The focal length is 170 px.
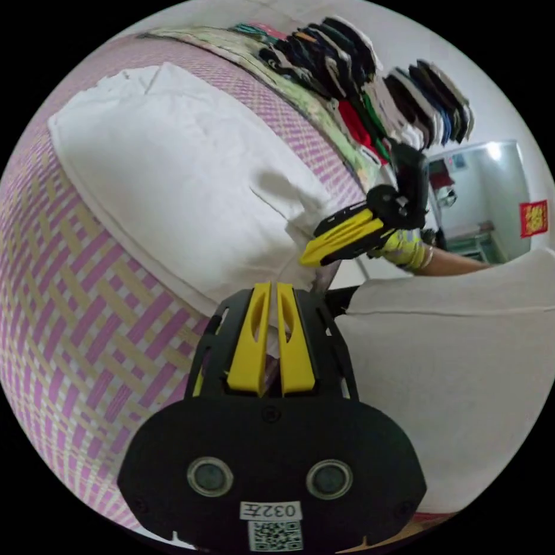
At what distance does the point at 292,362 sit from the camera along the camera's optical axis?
0.07 metres

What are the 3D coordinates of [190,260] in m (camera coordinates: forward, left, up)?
(0.143, 0.081, 0.016)

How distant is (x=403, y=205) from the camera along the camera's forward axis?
0.15 m

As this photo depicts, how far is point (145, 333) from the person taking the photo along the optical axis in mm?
107

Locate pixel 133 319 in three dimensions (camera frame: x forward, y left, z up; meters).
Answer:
(0.104, 0.117, -0.033)

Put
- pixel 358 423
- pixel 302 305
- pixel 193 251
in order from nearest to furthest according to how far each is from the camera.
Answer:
pixel 358 423 < pixel 302 305 < pixel 193 251

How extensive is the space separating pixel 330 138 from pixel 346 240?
1.566 ft

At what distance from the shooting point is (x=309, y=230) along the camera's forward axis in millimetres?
248

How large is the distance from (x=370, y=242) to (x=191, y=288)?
18.2 centimetres

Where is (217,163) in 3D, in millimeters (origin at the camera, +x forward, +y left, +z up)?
(166, 72, 136)

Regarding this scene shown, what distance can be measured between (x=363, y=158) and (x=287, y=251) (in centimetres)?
55.2

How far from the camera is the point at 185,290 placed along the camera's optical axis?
5.40 inches

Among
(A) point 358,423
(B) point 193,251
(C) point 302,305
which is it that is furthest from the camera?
(B) point 193,251

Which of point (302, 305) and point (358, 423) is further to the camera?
point (302, 305)

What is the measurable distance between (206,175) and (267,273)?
0.434 feet

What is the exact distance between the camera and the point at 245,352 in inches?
2.88

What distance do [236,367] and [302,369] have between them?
29mm

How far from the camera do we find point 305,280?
22.3 centimetres

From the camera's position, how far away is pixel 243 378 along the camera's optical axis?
0.06 meters

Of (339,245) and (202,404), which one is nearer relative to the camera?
(202,404)

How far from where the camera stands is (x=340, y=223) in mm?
180

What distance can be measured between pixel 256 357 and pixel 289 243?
0.554ft

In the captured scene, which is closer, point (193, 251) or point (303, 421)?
point (303, 421)
